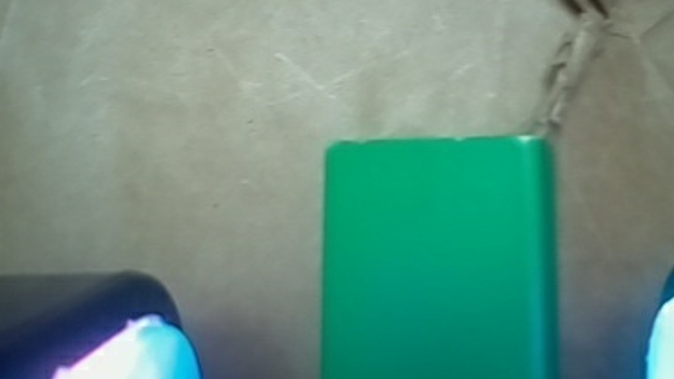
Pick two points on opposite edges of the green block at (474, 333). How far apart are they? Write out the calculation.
True size ≈ 2.9 cm
Edge pixels: (323, 333), (557, 333)
Size in pixels = 557 - 323 = 234 px
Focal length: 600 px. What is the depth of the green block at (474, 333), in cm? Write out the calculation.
Distance from the camera = focal length × true size / size in pixels = 600 × 2.9 / 234 = 7.4 cm
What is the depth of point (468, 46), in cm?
9.8
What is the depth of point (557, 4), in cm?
9.9
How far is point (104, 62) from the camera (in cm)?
9.6
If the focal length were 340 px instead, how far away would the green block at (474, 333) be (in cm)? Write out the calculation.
Distance from the camera = focal length × true size / size in pixels = 340 × 2.9 / 234 = 4.2 cm
